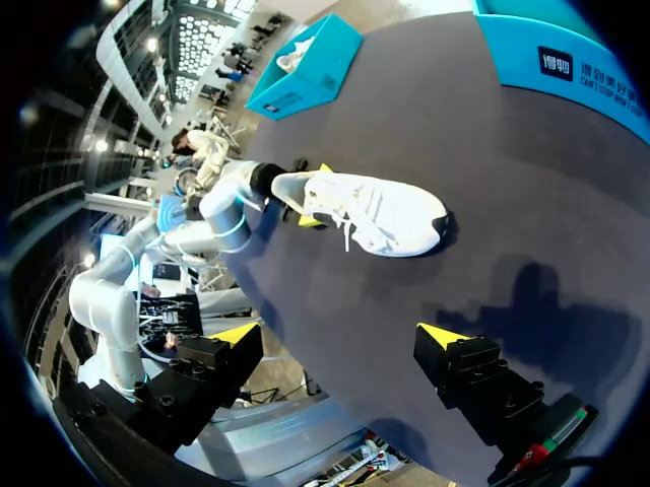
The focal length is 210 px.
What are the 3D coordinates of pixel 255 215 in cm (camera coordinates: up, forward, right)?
(11.5, 68.1, -28.5)

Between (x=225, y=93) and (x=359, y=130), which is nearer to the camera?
(x=359, y=130)

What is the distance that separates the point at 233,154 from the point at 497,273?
4.56m

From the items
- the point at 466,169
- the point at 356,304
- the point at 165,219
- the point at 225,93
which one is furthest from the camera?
the point at 225,93

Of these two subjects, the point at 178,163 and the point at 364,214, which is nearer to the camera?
the point at 364,214

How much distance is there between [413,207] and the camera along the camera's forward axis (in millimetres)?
239

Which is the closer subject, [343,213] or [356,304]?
[343,213]

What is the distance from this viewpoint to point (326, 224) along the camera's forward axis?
1.373 ft

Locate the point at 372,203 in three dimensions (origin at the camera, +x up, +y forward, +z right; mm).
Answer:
(58, 264, 42)

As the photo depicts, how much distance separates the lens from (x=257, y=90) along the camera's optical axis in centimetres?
60.4

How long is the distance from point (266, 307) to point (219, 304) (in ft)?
4.29

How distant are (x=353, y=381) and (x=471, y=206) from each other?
345 millimetres

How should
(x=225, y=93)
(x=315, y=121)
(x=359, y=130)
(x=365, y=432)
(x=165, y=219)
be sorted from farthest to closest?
1. (x=225, y=93)
2. (x=165, y=219)
3. (x=365, y=432)
4. (x=315, y=121)
5. (x=359, y=130)

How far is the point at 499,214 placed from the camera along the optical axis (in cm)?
21.2

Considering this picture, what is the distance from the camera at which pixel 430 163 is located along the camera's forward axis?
0.936 feet

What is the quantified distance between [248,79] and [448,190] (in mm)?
7527

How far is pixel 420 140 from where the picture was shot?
0.30 metres

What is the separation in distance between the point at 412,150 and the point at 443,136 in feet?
0.19

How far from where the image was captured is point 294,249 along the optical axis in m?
0.49

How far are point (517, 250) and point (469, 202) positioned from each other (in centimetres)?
9.1

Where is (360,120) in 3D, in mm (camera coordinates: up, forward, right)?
(276, 395, 44)

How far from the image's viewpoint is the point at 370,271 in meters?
0.34

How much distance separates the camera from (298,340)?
0.45 meters
